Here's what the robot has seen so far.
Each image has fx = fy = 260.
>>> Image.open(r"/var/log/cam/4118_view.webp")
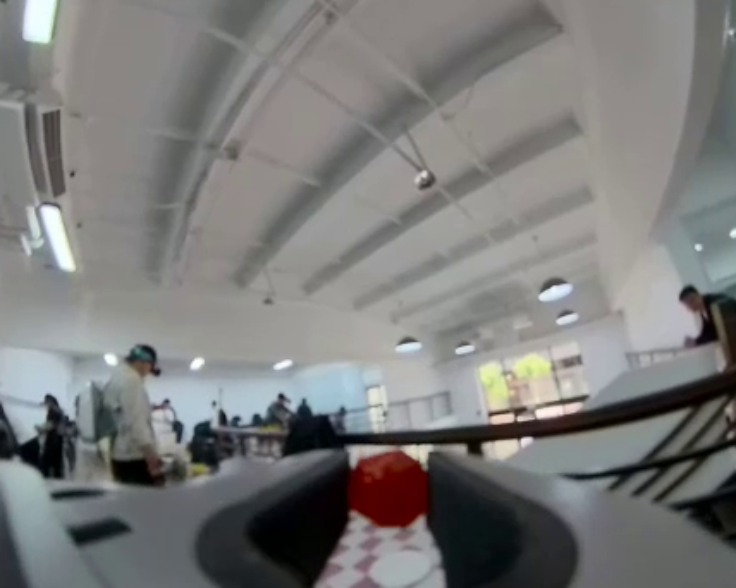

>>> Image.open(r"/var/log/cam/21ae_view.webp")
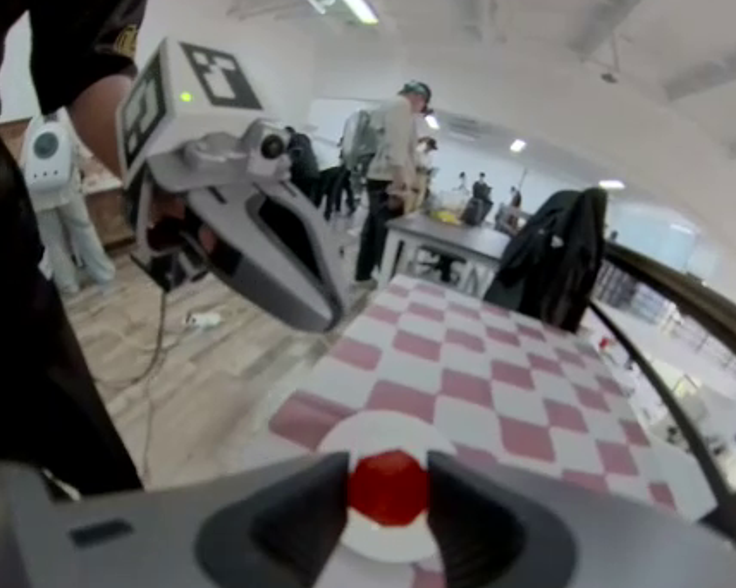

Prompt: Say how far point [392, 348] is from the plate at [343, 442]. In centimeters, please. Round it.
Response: About 20 cm.

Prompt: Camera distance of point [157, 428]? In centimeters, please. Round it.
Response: About 85 cm.

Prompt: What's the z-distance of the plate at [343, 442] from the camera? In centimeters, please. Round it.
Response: About 23 cm.

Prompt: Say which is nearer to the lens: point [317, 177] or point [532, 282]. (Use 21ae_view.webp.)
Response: Point [532, 282].

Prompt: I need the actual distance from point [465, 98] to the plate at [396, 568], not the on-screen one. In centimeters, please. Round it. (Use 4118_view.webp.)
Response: About 307 cm.

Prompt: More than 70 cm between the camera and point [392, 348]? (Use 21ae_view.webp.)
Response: No.

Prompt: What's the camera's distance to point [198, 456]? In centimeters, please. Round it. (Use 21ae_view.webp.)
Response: About 80 cm.

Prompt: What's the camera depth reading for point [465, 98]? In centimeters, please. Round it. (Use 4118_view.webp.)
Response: About 203 cm.

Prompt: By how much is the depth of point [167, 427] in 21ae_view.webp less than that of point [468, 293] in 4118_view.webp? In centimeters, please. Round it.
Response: 496 cm.

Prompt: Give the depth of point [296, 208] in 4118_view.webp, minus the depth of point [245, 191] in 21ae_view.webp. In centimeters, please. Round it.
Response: 330 cm.

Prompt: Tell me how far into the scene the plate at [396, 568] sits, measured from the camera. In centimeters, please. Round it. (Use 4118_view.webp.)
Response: About 43 cm.

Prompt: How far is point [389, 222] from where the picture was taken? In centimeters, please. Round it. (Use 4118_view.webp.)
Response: About 410 cm.

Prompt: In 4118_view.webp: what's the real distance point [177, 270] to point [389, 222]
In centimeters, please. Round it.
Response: About 343 cm.

